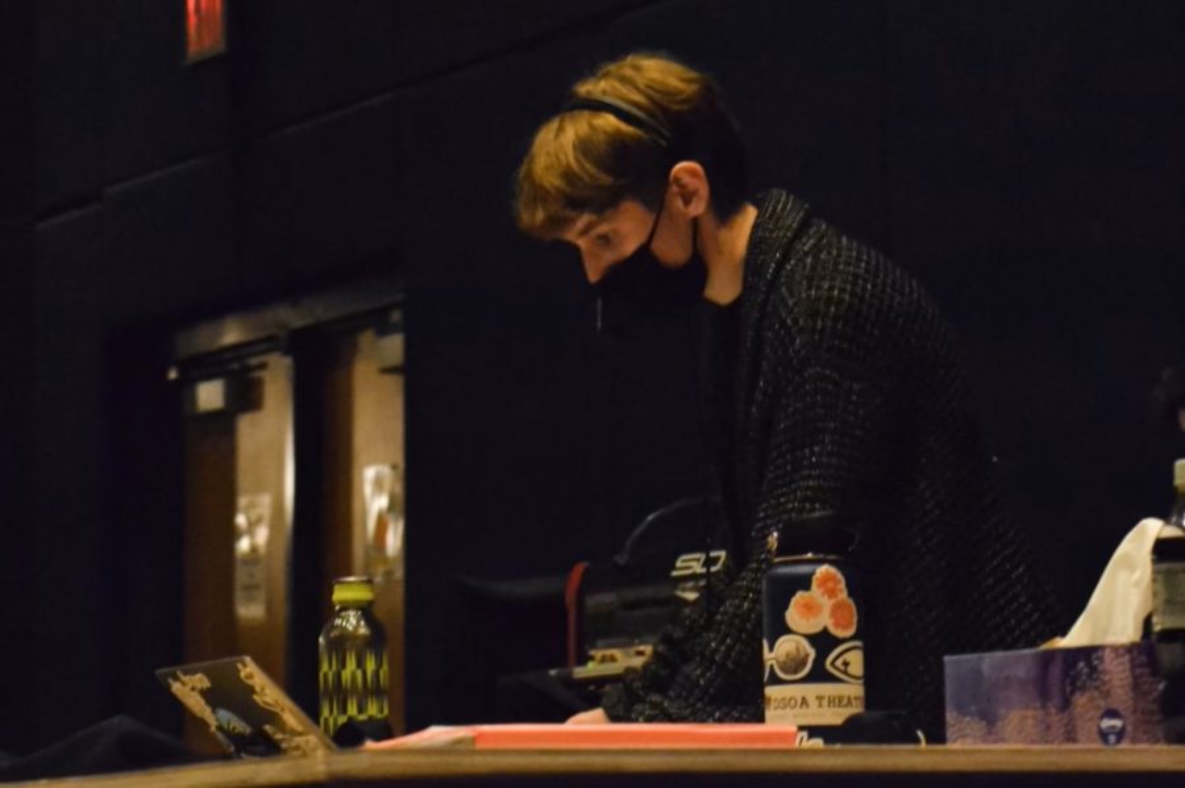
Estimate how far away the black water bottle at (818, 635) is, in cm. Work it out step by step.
Endpoints: (810, 515), (817, 730)
True size: about 19.6 cm
Size in pixels = sqrt((817 - 810)^2 + (730 - 515)^2) = 215 px
Focal length: about 5740 px
Distance = focal length * true size / size in pixels = 5740 * 19.6 / 215 = 523.3 cm
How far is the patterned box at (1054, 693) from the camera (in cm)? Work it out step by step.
Endpoints: (943, 704), (1162, 692)
True size: about 19.2 cm
Size in pixels = sqrt((1162 - 943)^2 + (704 - 692)^2) = 219 px
Distance = focal length * true size / size in pixels = 5740 * 19.2 / 219 = 503.2 cm
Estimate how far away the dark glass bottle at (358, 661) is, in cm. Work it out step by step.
Endpoints: (350, 576), (355, 745)
True size: about 18.0 cm
Size in pixels = sqrt((355 - 350)^2 + (745 - 576)^2) = 169 px
Distance = focal length * true size / size in pixels = 5740 * 18.0 / 169 = 611.4 cm
